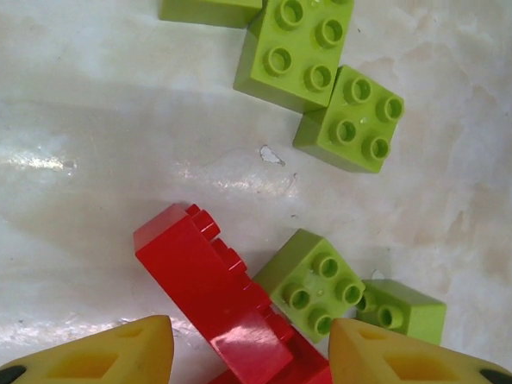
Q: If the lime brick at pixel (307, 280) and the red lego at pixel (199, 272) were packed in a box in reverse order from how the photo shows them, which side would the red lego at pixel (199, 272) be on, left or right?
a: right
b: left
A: a
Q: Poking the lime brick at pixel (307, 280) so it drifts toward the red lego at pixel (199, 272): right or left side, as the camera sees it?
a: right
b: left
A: a
